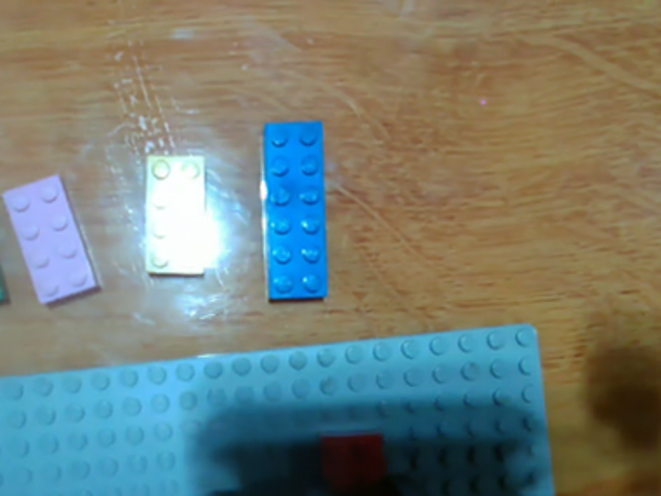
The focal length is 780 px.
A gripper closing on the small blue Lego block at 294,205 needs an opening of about 17 mm.
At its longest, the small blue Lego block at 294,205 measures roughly 48 mm.
